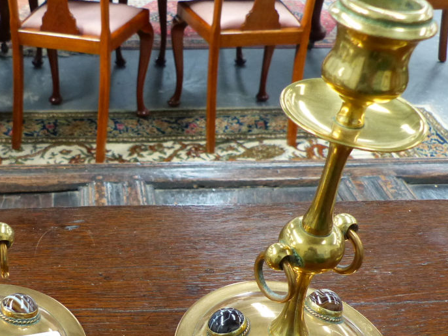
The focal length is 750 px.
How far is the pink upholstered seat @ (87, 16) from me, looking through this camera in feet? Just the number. 8.6
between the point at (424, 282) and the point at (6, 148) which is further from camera point at (6, 148)
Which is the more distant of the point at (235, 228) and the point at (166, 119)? point at (166, 119)
